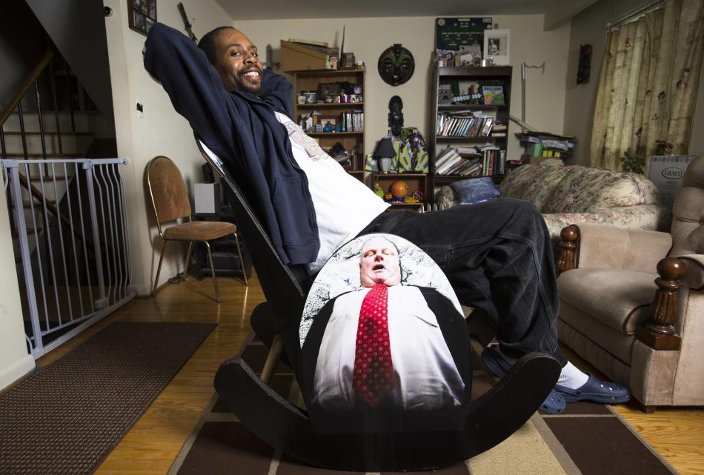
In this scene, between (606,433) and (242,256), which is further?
(242,256)

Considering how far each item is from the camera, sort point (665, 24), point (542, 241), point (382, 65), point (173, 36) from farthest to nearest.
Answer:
point (382, 65), point (665, 24), point (542, 241), point (173, 36)

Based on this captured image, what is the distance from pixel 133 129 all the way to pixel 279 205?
2099 millimetres

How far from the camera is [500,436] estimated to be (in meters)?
1.14

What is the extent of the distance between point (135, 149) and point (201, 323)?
4.20 feet

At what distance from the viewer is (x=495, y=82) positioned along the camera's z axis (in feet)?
15.0

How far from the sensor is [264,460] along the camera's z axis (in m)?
1.26

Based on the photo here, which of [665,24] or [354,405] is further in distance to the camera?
[665,24]

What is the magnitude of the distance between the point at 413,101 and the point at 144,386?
410 centimetres

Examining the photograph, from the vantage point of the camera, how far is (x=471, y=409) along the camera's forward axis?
110cm

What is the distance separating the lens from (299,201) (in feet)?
3.86

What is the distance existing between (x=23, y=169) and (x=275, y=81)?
9.20 ft

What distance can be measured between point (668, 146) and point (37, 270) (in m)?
5.04

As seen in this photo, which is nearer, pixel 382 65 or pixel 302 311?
pixel 302 311

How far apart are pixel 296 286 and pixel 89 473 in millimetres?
827

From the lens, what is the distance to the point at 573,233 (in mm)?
2014

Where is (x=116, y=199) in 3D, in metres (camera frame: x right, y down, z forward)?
(-1.53, -0.25, 2.72)

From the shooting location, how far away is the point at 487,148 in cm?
458

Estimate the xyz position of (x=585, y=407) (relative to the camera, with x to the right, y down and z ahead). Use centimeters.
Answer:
(85, 62, 153)

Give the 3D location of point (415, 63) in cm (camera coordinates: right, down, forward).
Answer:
(72, -198, 476)

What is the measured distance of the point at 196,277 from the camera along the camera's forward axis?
10.8 ft

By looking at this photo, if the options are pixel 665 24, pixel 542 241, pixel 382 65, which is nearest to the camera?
pixel 542 241

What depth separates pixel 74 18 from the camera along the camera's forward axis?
300cm
